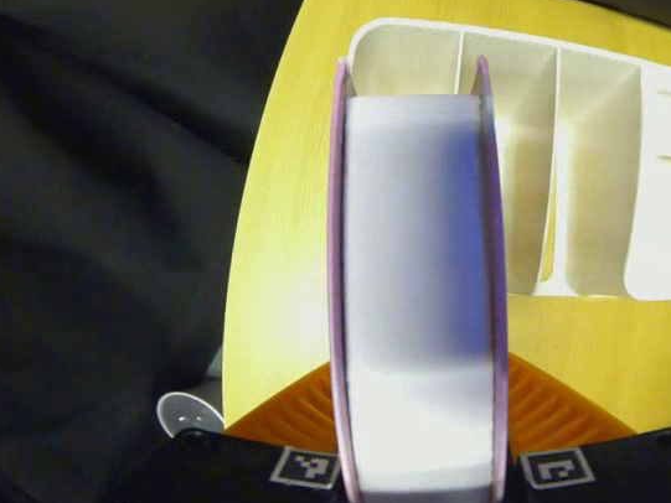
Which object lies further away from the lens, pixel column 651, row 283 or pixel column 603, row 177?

pixel column 603, row 177

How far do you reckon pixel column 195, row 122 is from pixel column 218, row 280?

0.426 meters

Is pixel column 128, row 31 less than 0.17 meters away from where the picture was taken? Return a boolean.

false

